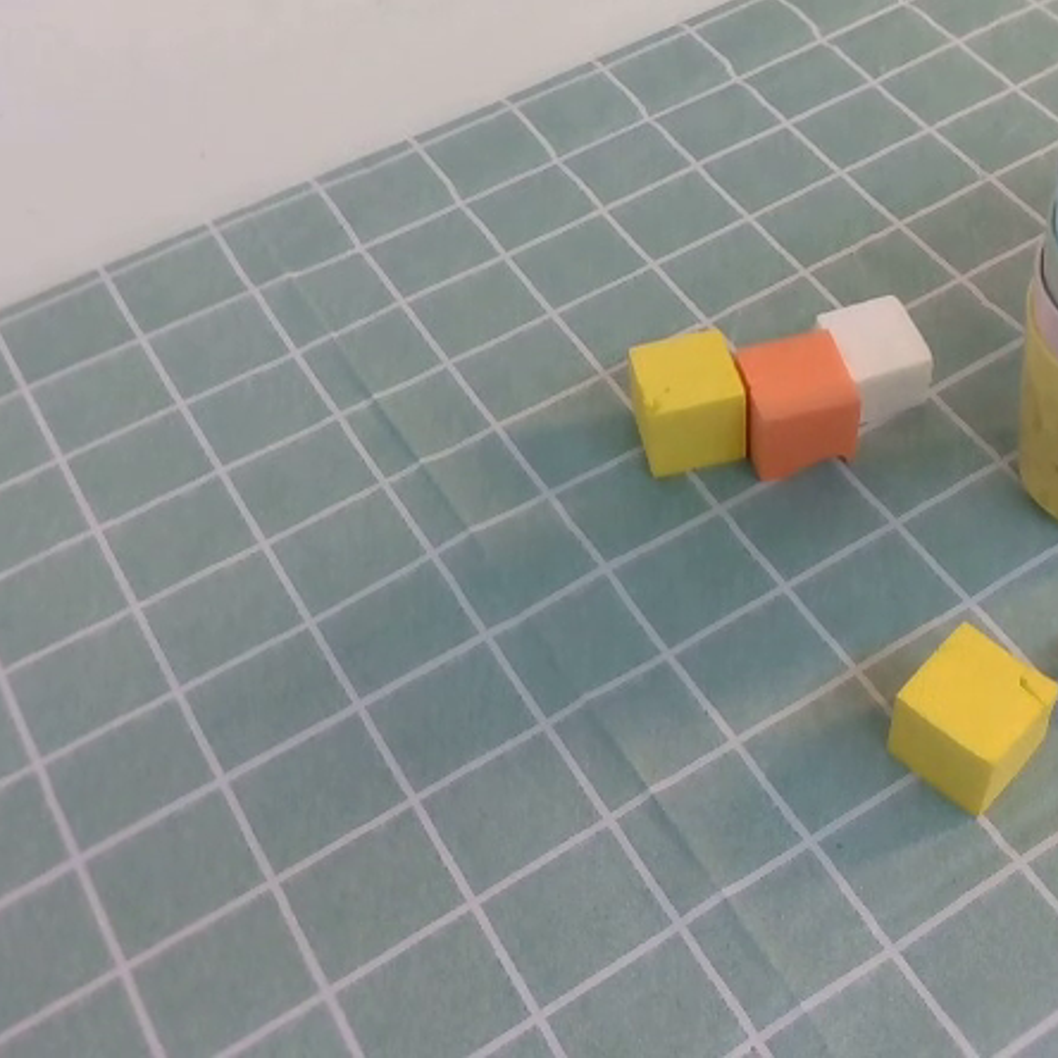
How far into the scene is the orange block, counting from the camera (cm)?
49.8
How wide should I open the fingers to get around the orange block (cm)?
3.8
